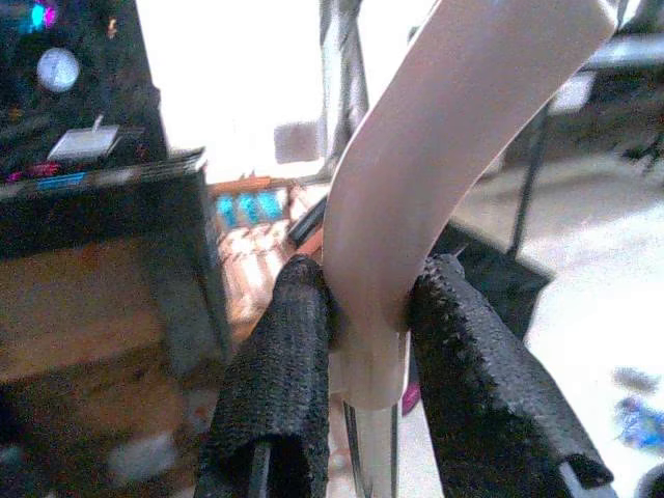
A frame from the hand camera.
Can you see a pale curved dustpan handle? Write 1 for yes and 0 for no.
1
